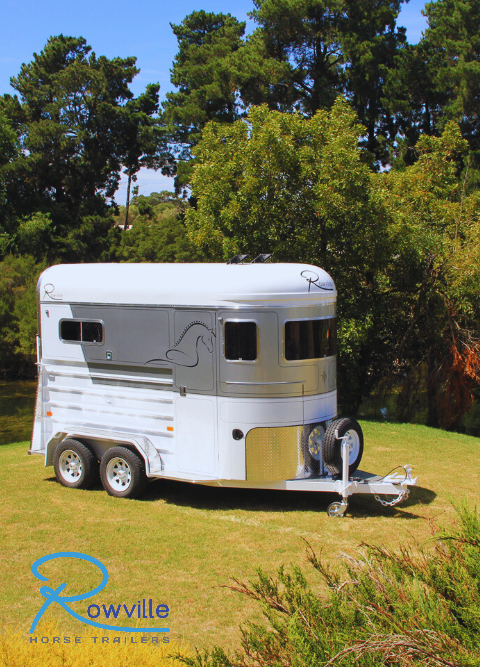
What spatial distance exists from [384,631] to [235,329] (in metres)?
4.92

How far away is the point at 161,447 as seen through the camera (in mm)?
8227

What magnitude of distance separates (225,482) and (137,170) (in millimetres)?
39137

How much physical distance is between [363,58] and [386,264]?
1871 centimetres

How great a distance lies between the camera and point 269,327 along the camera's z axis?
300 inches

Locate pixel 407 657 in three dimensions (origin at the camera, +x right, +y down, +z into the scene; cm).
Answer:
(77, 149, 289)

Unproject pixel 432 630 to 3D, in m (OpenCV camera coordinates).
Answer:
(0.90, 1.38, 2.91)

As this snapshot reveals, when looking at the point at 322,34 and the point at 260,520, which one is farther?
the point at 322,34

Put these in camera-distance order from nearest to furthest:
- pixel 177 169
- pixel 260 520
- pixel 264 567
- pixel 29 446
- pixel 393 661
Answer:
1. pixel 393 661
2. pixel 264 567
3. pixel 260 520
4. pixel 29 446
5. pixel 177 169

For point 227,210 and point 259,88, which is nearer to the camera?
point 227,210

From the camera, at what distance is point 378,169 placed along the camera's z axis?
98.6 ft

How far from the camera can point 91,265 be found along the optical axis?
895cm

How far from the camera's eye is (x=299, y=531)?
7.22 meters

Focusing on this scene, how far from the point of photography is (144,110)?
43.5m

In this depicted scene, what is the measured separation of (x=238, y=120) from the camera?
50.2ft

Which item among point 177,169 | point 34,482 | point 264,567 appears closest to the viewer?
point 264,567

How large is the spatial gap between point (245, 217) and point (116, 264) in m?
6.16

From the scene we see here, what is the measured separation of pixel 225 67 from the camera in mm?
30484

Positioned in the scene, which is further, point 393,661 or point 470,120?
point 470,120

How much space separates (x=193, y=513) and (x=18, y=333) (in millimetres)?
21500

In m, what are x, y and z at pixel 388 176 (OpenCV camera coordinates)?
(3.99, -4.20, 16.81)

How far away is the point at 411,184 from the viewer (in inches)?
644

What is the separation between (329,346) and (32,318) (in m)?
21.5
